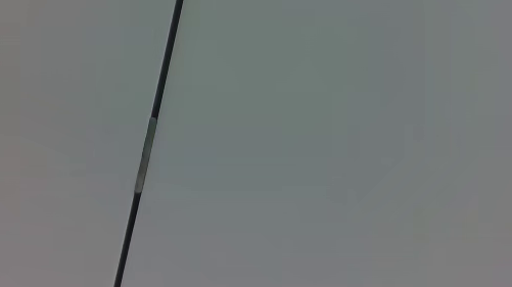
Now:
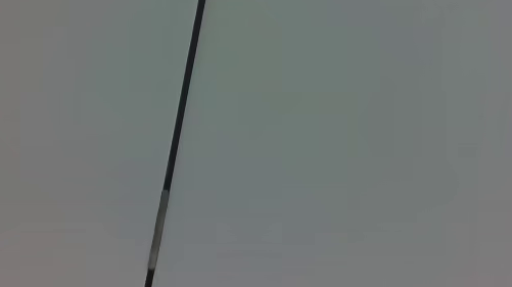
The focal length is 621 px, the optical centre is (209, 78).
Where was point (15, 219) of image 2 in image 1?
[3, 141]
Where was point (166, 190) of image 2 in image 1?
[153, 118]
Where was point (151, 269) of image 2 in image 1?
[138, 192]
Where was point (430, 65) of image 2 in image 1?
[420, 3]
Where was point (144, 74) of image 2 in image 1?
[134, 2]
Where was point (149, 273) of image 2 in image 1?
[136, 196]
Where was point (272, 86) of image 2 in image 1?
[261, 19]
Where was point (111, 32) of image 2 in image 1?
out of view
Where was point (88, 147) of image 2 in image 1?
[76, 74]
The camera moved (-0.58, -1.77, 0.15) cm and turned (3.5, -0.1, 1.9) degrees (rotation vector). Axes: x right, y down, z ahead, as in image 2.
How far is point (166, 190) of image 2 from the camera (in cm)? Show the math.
Match in image 1: (153, 118)
Lens distortion: small
Without the rotation = (153, 118) rotated by (-3.5, 0.1, -1.9) degrees = (156, 158)
Parallax in y = 158 - 190 = -32 px
Pixels from centre = 158 - 78 = 80 px
Depth = (focal length * move down - pixels from centre * move ahead) / parallax = (621 * (-1.77) - 80 * 0.15) / (-32) = (-1099.17 - 12) / (-32) = -1111.17 / (-32) = 34.7 cm
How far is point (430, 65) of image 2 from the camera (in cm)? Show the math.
Match in image 1: (420, 3)
Lens distortion: small
Without the rotation = (420, 3) rotated by (-3.5, 0.1, -1.9) degrees = (418, 34)
Parallax in y = 34 - 65 = -31 px
Pixels from centre = 34 - 78 = -44 px
Depth = (focal length * move down - pixels from centre * move ahead) / parallax = (621 * (-1.77) - (-44) * 0.15) / (-31) = (-1099.17 - (-6.6)) / (-31) = -1092.57 / (-31) = 35.2 cm
